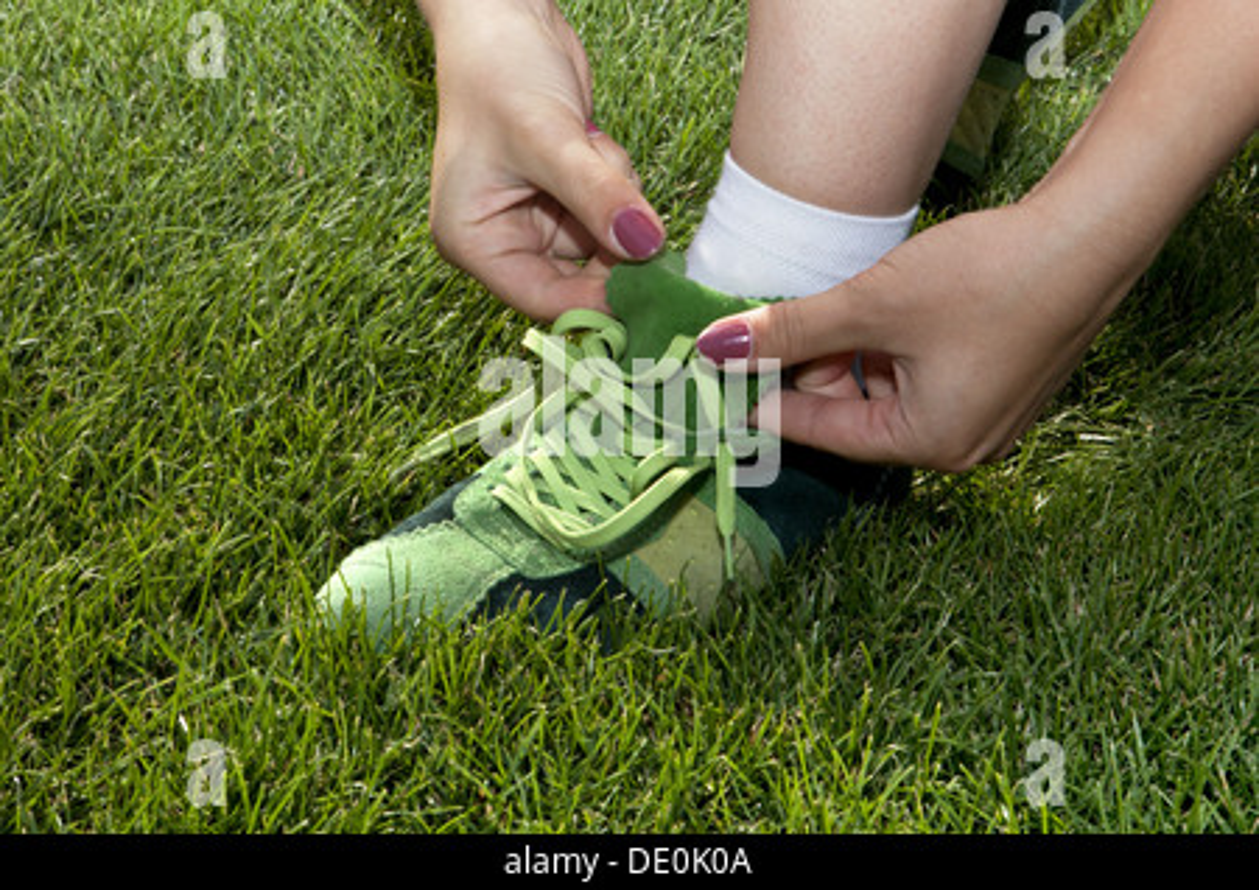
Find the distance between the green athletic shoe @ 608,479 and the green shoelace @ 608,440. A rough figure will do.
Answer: 2 cm
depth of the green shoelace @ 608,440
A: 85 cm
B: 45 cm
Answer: A
